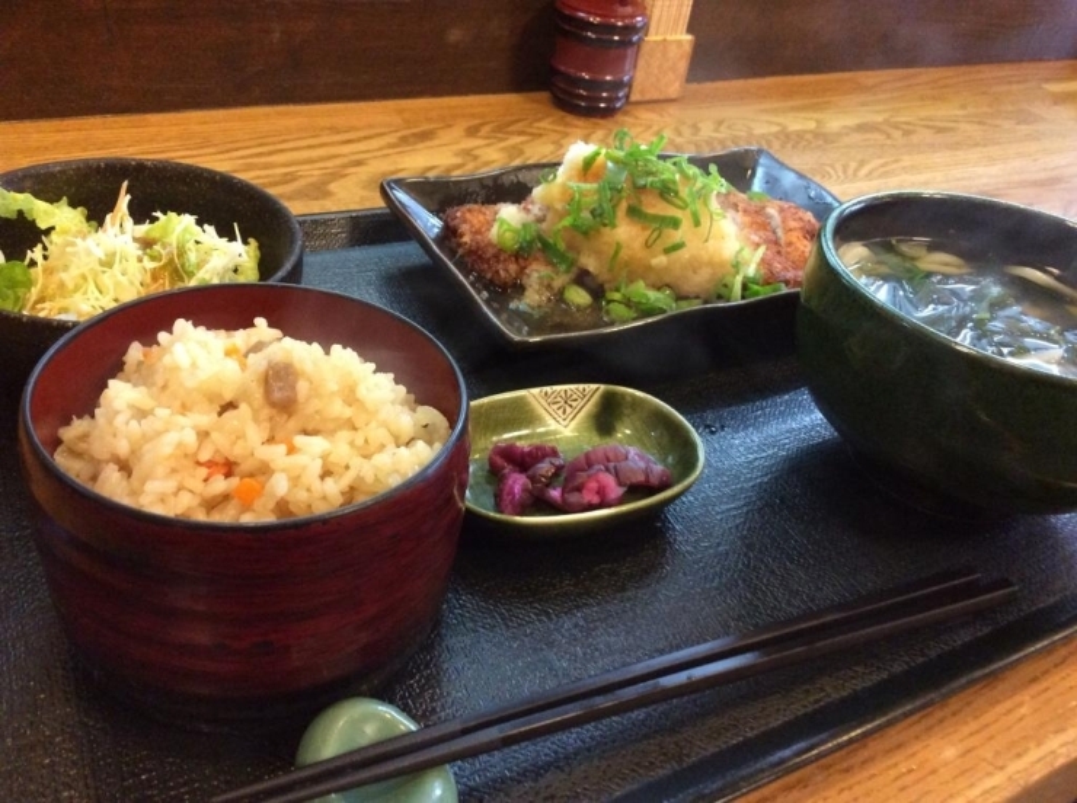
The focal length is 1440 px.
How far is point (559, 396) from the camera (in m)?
0.467
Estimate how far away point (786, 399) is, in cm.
49.8
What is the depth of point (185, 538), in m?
0.333
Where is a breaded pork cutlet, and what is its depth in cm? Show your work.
Pixel: (741, 210)
Opposite edges: (450, 242), (817, 230)
Span in pixels = sqrt((817 - 450)^2 + (242 - 230)^2) = 367 px
Real span ≈ 14.3 cm
Depth = focal length * real span / span in pixels = 1440 * 14.3 / 367 = 56.1 cm
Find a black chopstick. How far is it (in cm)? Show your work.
Pixel: (639, 682)
Opposite edges: (214, 799), (1012, 584)
Span in pixels = sqrt((1012 - 214)^2 + (799 - 584)^2) = 826 px
Real span ≈ 21.6 cm
Depth = focal length * real span / span in pixels = 1440 * 21.6 / 826 = 37.7 cm
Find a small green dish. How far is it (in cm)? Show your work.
Pixel: (574, 437)
Opposite edges: (472, 460), (699, 440)
Span in pixels = sqrt((699 - 472)^2 + (460 - 440)^2) = 228 px
Real span ≈ 7.3 cm
Depth = focal length * real span / span in pixels = 1440 * 7.3 / 228 = 46.1 cm
